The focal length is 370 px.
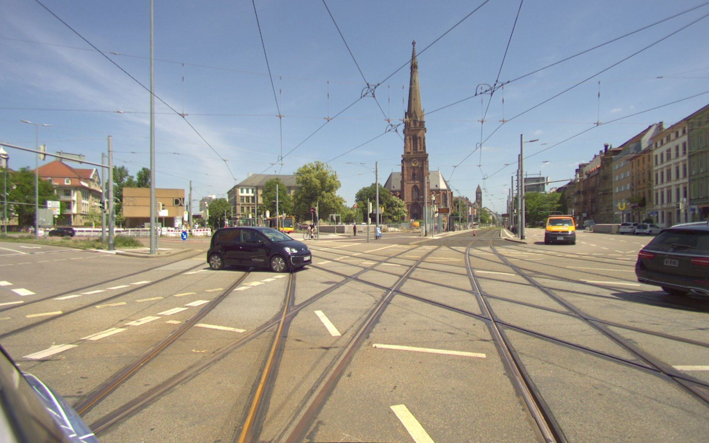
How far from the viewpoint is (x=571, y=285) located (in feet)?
27.3

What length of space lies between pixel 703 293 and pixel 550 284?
2741 millimetres

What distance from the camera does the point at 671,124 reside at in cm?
6020

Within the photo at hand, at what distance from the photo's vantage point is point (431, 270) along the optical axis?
1120 centimetres

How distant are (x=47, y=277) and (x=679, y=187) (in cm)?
7823

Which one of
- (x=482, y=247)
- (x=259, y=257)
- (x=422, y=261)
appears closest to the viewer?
(x=259, y=257)

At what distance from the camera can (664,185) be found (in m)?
63.9

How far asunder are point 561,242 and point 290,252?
21.5 metres

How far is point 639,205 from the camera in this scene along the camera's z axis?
72.8 meters

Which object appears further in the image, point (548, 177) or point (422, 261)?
point (548, 177)

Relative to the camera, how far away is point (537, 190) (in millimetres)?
38342

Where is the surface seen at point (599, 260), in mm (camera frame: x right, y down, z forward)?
(9519, 1474, 14025)

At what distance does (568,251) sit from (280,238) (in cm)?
1423

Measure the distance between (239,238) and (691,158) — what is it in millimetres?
69882

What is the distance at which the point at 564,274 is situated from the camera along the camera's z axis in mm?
10024

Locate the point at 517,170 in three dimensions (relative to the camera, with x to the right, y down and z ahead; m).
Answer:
(17.69, -5.05, 38.74)

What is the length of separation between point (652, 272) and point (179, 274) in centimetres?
1150

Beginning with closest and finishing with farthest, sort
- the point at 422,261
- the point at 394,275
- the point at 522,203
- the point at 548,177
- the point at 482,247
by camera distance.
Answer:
the point at 394,275, the point at 422,261, the point at 482,247, the point at 522,203, the point at 548,177

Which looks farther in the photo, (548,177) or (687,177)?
(687,177)

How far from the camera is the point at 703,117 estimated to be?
51.6m

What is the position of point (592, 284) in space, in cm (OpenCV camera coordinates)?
(553, 143, 836)

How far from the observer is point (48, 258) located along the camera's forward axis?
18939mm

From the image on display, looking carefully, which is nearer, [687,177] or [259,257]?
[259,257]
